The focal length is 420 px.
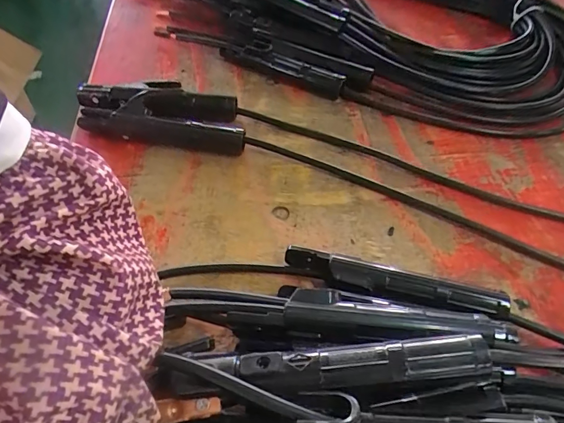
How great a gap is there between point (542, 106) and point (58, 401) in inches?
25.16

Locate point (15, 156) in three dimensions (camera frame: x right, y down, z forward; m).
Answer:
(-0.150, -0.031, 0.234)

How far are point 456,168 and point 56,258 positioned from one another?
43.0 centimetres

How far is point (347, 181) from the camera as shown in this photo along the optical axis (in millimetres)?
466

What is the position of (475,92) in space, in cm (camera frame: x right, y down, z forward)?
(27.2, -16.7, 58.3)

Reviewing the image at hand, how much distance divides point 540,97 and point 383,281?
0.412 metres

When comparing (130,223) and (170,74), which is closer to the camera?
(130,223)

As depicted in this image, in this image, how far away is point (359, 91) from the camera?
0.578 meters

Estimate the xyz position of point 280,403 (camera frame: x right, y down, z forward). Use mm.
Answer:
(-1, 111, 239)

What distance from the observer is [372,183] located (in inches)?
18.16

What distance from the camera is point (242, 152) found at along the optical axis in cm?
48.9

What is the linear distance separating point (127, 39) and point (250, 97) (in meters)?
0.263

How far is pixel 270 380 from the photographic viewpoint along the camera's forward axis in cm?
24.9

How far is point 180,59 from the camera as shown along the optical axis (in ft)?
2.082

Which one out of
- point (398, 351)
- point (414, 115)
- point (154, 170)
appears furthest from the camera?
point (414, 115)

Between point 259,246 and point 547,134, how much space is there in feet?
1.359

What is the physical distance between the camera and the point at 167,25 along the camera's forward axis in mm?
683

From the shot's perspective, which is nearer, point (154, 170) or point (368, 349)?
point (368, 349)

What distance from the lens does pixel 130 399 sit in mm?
216

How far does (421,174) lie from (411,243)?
96 mm

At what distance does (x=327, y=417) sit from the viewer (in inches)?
9.14

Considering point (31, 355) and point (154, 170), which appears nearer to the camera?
point (31, 355)

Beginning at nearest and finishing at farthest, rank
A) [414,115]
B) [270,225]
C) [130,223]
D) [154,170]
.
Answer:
[130,223]
[270,225]
[154,170]
[414,115]
